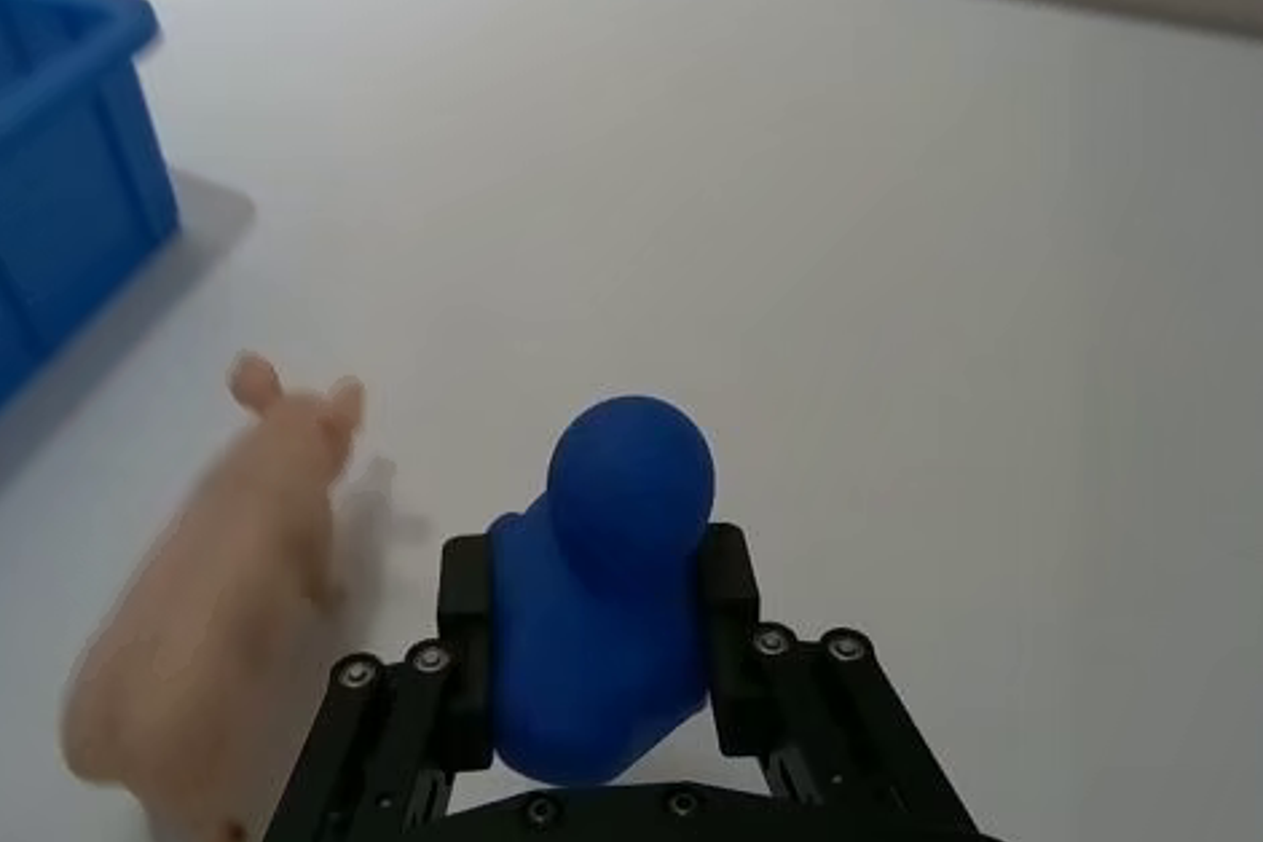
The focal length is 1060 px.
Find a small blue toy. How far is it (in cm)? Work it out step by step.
Location: (602, 660)
Edges: (494, 591), (693, 591)
Span in the image = 693 − 494 = 199 px
True span ≈ 3.0 cm
Distance from the camera = focal length × true span / span in the image = 1060 × 3.0 / 199 = 16.0 cm
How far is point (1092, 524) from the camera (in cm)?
24.4
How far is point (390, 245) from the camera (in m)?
0.316
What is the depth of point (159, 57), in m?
0.391
